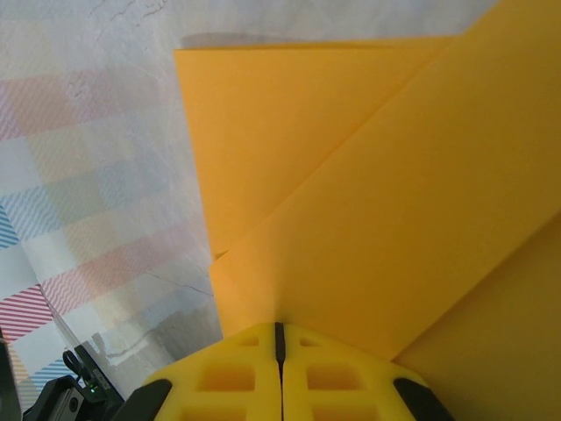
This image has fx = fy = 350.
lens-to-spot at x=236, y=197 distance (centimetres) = 8.3
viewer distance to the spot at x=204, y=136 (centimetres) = 8.2
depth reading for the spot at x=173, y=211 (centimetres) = 11.4
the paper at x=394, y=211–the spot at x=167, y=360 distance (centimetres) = 18.1
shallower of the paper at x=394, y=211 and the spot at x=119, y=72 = paper at x=394, y=211
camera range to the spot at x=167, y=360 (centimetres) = 19.3
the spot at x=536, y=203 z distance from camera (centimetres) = 4.1
